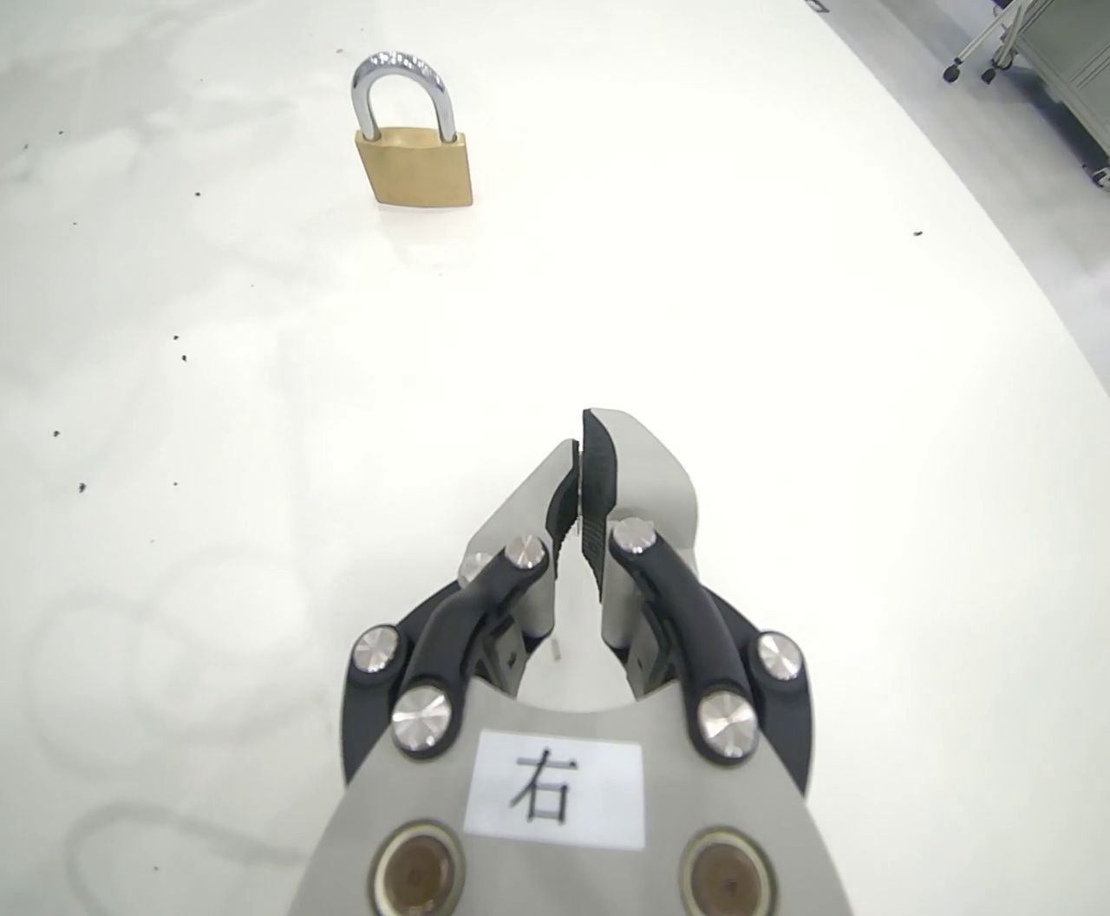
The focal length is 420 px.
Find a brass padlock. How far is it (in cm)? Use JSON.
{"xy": [414, 166], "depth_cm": 17.5}
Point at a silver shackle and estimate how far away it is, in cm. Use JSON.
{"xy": [379, 65], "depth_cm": 13.9}
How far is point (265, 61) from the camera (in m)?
0.22
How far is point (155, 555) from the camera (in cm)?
14.0
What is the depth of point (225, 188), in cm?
18.8
